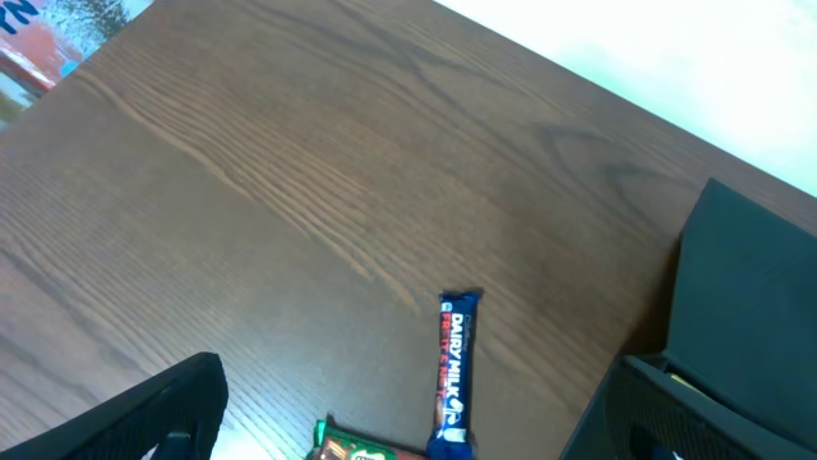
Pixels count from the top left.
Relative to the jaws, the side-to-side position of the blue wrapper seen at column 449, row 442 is 3.3 cm right.
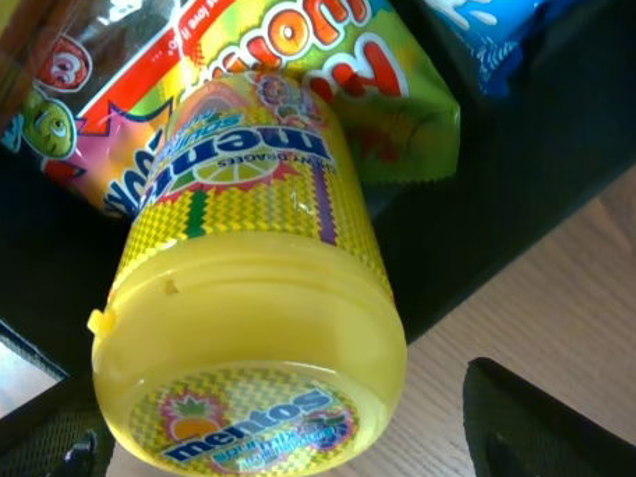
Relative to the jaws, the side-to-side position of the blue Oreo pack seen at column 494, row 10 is 5.2 cm right.
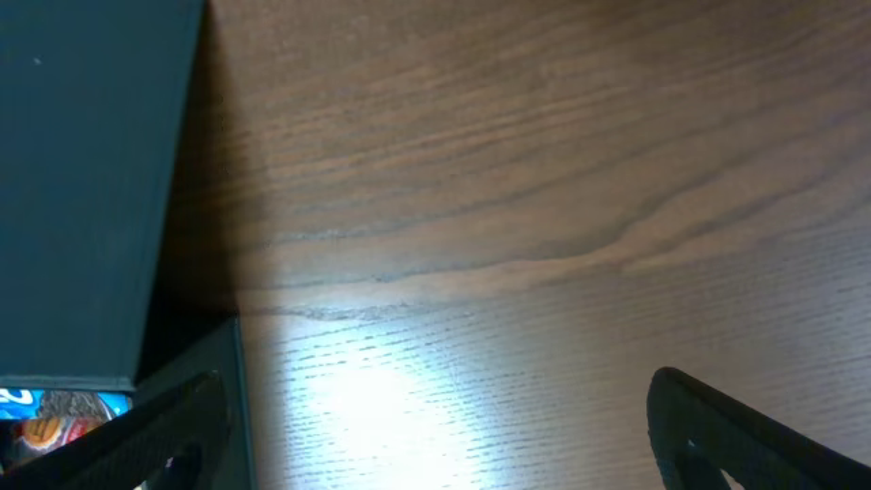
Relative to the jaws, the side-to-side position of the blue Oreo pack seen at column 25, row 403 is 19.8 cm left.
